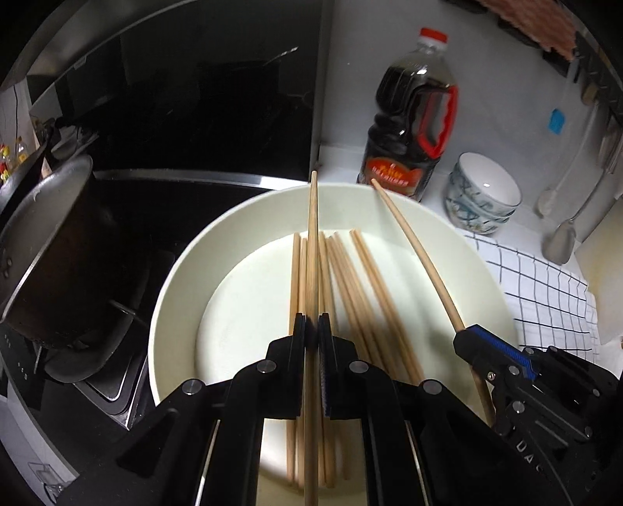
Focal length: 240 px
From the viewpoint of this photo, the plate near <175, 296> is 161mm away.
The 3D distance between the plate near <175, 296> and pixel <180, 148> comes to 289mm.
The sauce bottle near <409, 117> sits 217mm from the camera.
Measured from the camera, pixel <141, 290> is 182mm away.
